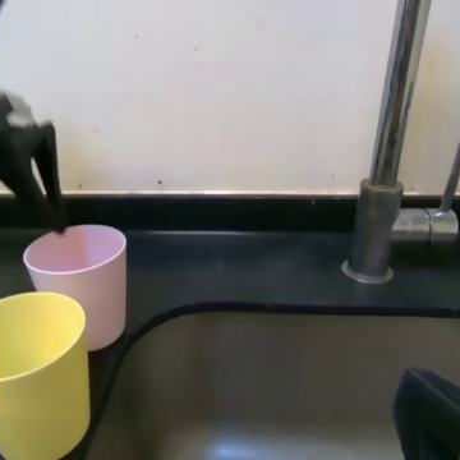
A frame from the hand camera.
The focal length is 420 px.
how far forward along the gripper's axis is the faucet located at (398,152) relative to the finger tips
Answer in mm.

259 mm ahead.

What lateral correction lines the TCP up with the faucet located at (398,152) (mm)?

Looks like 147 mm right.

